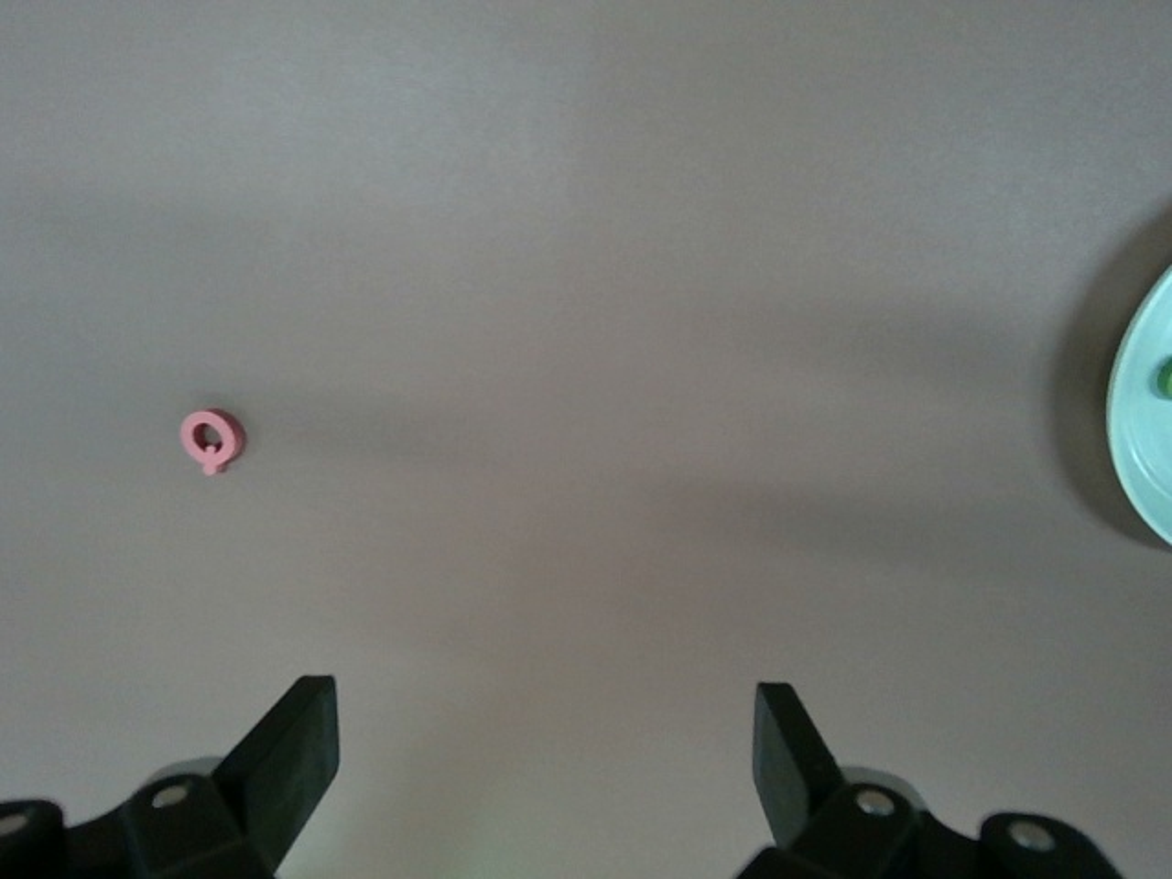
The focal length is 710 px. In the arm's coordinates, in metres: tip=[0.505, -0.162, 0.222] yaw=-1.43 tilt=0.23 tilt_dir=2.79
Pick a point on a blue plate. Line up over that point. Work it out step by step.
Blue plate: pixel (1141, 376)
Where the gripper would land: (618, 441)
Offset right in the picture ≈ 0.250 m
Offset up in the picture ≈ 0.039 m
Picture right, in the arm's axes = (cos(yaw), sin(yaw)) = (cos(-1.43), sin(-1.43)) = (0.140, -0.990)
Picture up, in the arm's axes = (-sin(yaw), cos(yaw)) = (0.990, 0.140)
Move = offset right × picture right + offset up × picture up = 0.250 × (0.140, -0.990) + 0.039 × (0.990, 0.140) = (0.074, -0.242) m
Goal = tip + move = (0.505, -0.162) + (0.074, -0.242) = (0.579, -0.404) m
Length of the move = √(0.074² + (-0.242)²) = 0.253 m
Lined up to begin with (within 0.02 m)? 0.253 ≥ 0.02, so no
